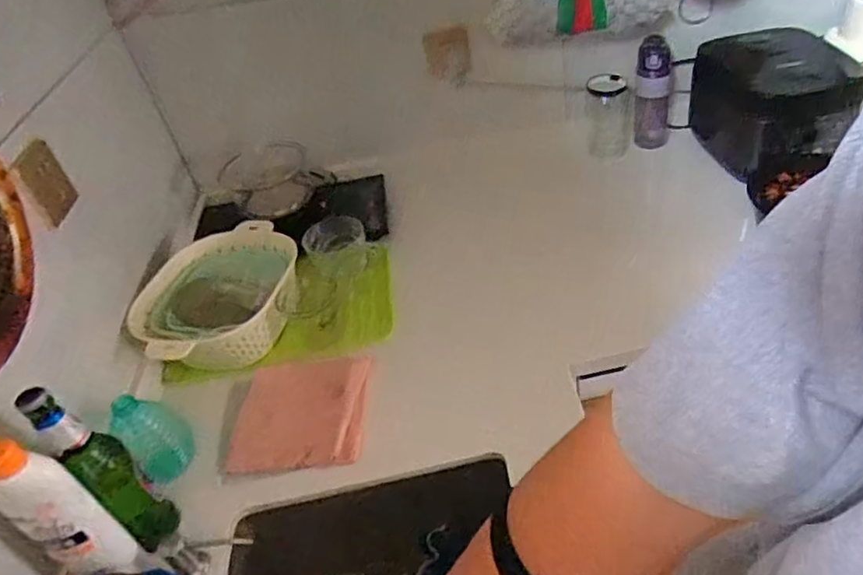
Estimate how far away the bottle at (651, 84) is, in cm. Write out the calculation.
Opposite edges: (655, 33), (652, 149)
Real size ≈ 25.5 cm
Size in pixels = √((655 − 652)² + (149 − 33)²) = 116 px
Focal length ≈ 610 px
Distance = focal length × real size / size in pixels = 610 × 25.5 / 116 = 134.1 cm
